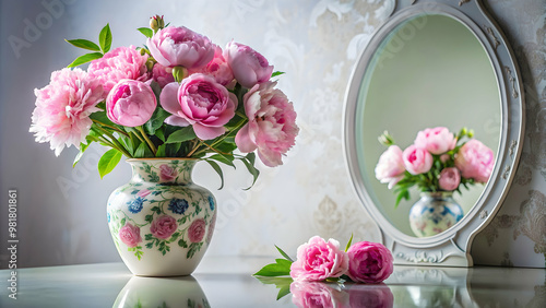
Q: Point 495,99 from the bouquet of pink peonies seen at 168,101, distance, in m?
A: Approximately 0.72m.
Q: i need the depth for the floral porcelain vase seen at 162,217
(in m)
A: Approximately 1.42m.
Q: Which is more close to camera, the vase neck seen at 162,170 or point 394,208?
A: The vase neck seen at 162,170.
